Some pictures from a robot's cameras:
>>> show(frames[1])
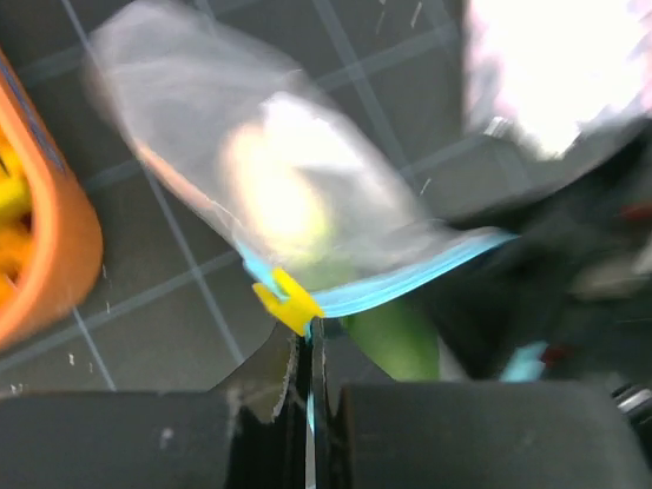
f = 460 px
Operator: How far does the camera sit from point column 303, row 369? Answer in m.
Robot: 0.092 m
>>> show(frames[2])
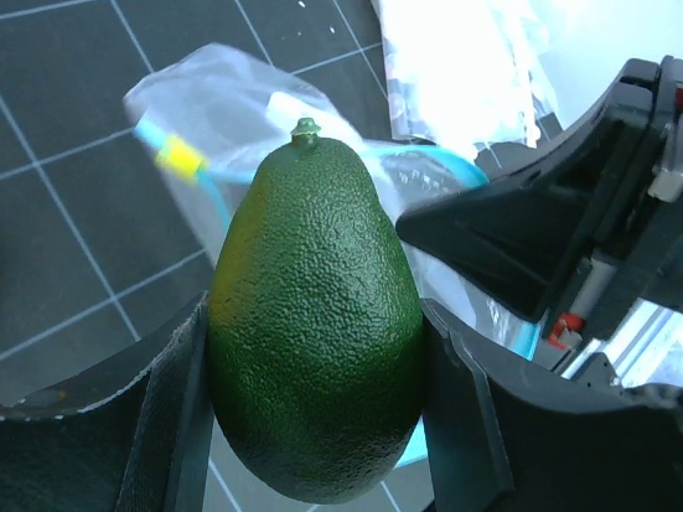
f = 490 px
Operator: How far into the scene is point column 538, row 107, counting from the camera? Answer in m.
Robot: 0.601 m
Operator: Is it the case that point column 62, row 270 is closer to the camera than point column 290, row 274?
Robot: No
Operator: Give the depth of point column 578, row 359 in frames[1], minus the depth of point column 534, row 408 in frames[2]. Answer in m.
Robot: 0.093 m
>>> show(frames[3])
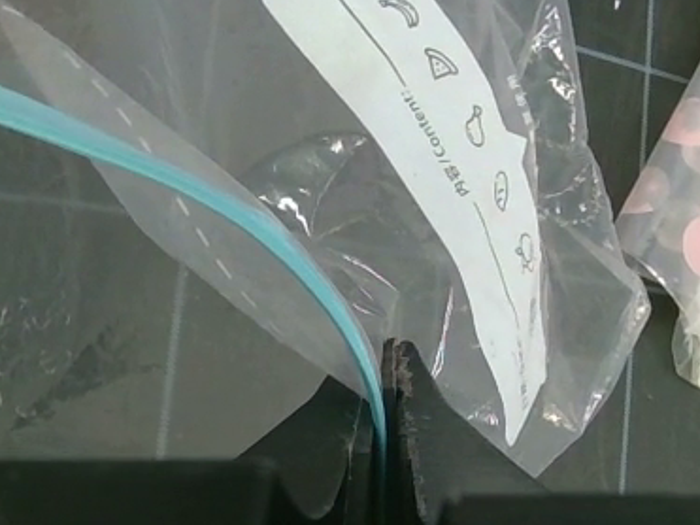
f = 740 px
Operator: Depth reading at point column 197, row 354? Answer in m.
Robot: 0.272 m
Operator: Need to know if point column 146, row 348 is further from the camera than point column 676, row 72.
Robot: No
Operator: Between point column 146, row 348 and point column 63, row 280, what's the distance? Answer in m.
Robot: 0.036 m
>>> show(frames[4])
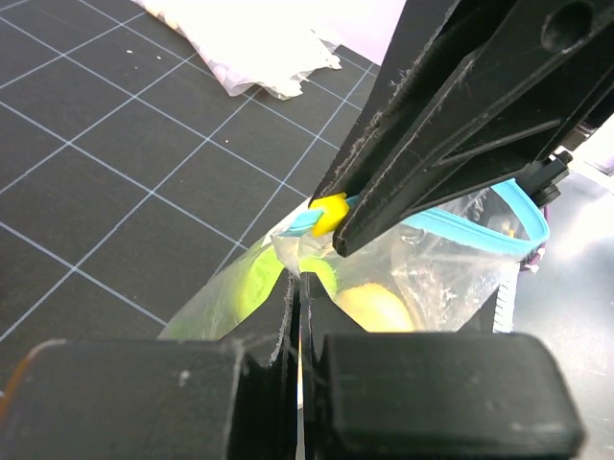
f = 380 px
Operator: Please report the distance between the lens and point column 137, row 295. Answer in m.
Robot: 0.343 m
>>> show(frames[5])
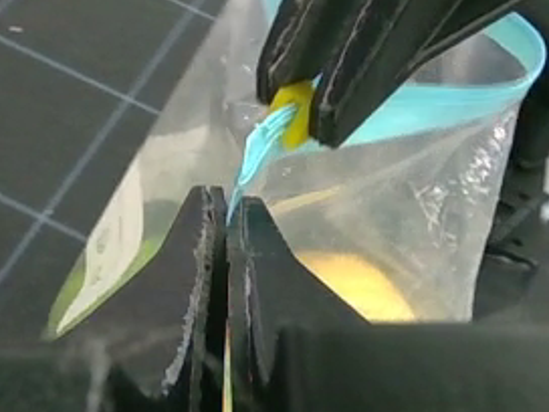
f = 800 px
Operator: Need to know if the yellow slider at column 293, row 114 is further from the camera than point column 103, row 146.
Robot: No
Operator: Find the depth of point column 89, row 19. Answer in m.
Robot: 0.525 m
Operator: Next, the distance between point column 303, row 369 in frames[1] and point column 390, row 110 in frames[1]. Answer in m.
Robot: 0.398 m
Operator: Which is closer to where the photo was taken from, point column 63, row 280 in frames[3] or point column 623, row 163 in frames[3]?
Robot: Point column 63, row 280 in frames[3]
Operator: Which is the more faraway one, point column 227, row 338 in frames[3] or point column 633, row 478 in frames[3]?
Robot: Point column 633, row 478 in frames[3]
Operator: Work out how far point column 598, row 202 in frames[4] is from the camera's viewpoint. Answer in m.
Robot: 0.627 m
